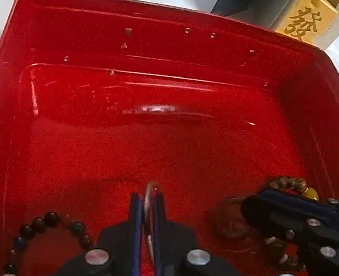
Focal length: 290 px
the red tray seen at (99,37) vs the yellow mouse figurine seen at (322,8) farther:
yellow mouse figurine
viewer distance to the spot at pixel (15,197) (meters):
0.140
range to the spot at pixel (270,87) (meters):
0.262
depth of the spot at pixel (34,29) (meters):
0.156
